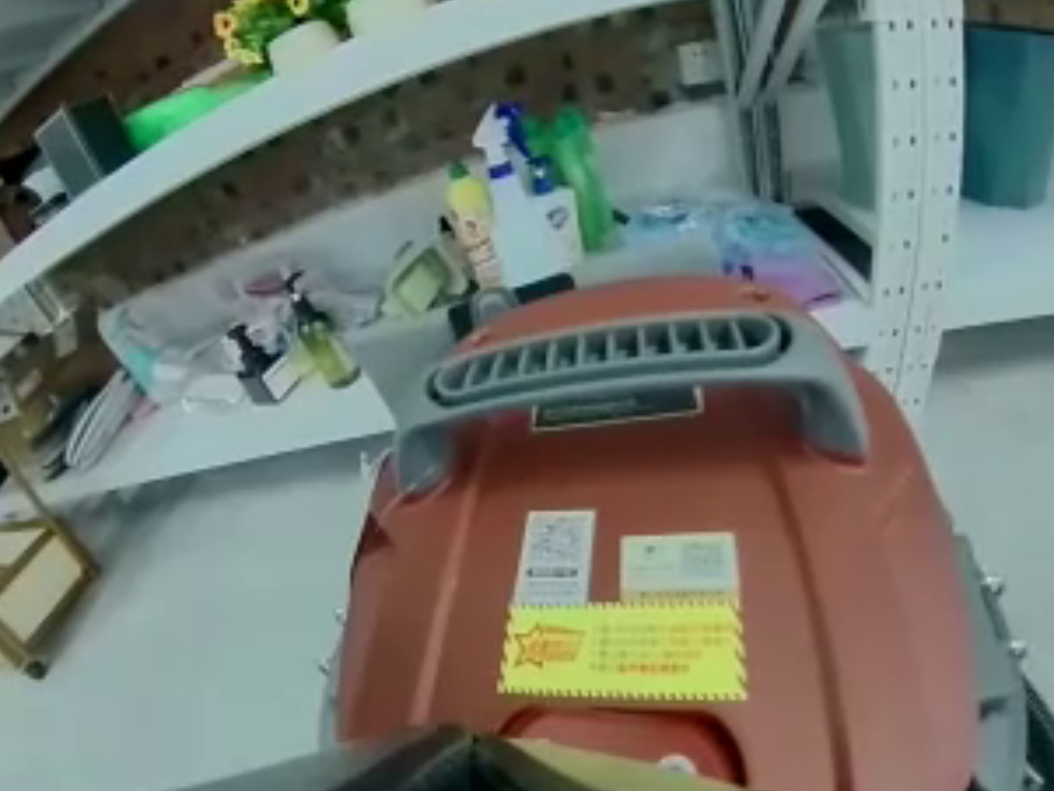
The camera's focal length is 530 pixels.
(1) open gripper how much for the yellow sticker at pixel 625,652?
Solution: 2.6 centimetres
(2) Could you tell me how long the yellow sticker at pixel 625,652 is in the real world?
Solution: 6.3 centimetres
